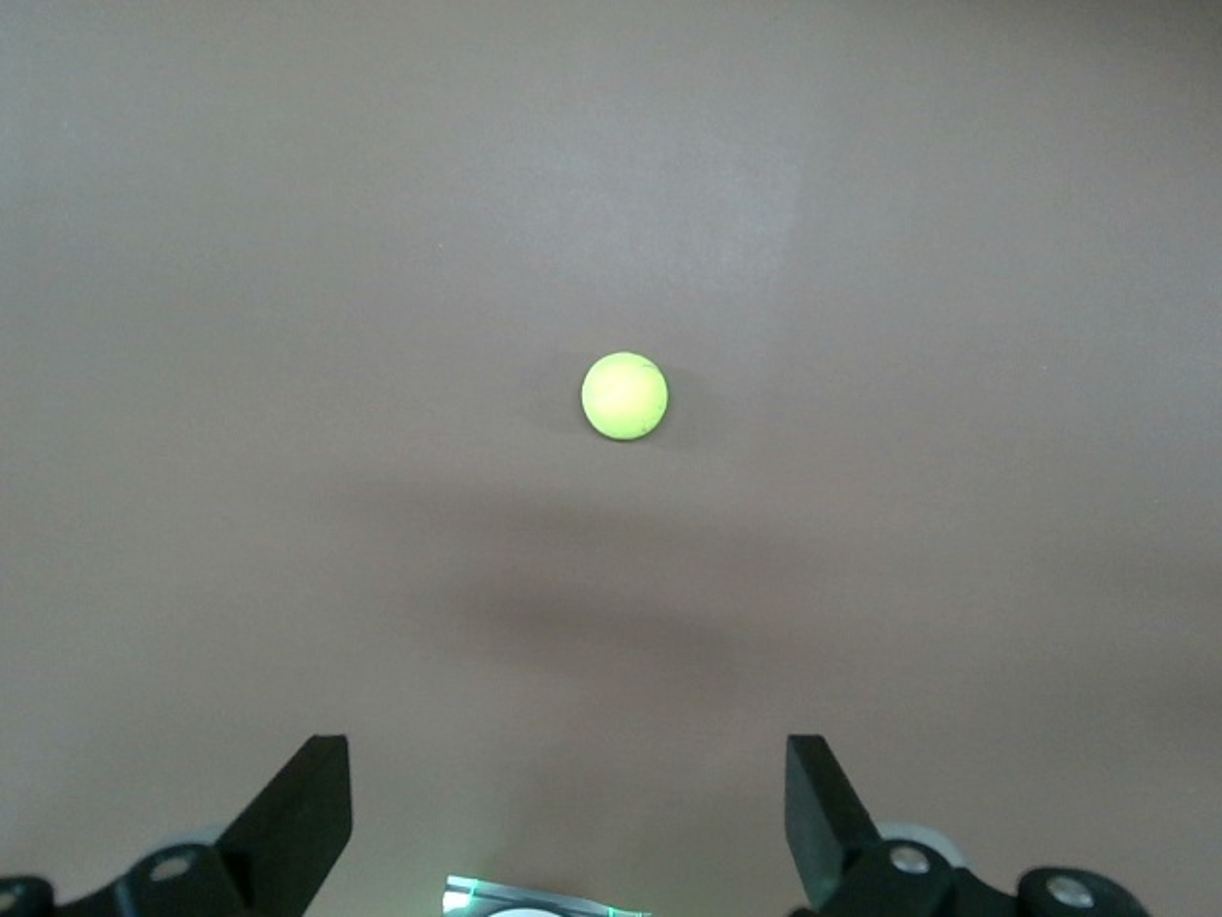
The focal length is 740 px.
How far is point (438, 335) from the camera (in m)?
0.594
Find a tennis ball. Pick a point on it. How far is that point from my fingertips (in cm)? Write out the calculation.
Where the fingertips would meet: pixel (570, 746), depth: about 16.4 cm
Tennis ball: pixel (625, 386), depth: about 54.9 cm
Ahead = object depth - fingertip depth = 54.9 - 16.4 = 38.5 cm
Right of the fingertips: about 1.7 cm
Down from the fingertips: about -12.1 cm
Total distance = sqrt(ahead^2 + right^2 + down^2) = sqrt(38.5^2 + 1.7^2 + (-12.1)^2) = 40.4 cm
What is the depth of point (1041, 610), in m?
0.621
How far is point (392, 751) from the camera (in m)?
0.662
